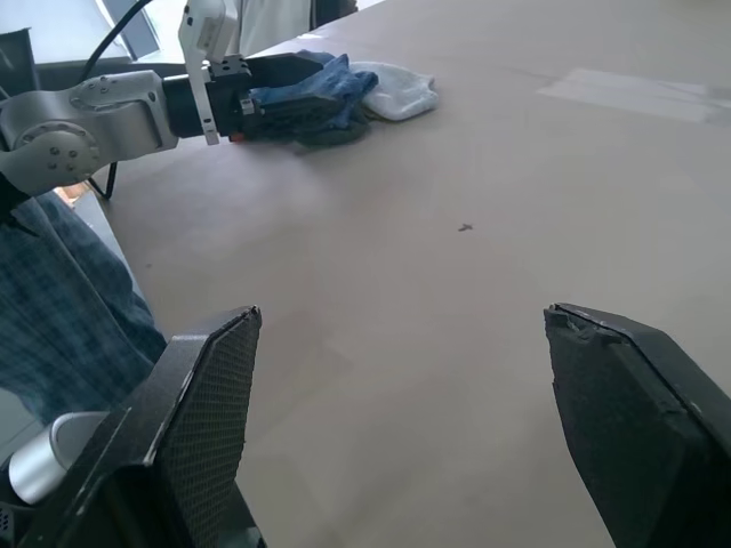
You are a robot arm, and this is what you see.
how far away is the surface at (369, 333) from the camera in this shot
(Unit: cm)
I'd estimate 22 centimeters.
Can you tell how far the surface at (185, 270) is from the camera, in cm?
The surface at (185, 270) sits about 31 centimeters away.
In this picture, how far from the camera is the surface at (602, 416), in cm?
Approximately 7 centimeters.
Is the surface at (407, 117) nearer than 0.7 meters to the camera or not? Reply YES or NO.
YES
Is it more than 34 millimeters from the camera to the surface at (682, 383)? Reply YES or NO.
YES
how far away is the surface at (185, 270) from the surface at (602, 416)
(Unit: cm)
Roughly 28 centimeters.
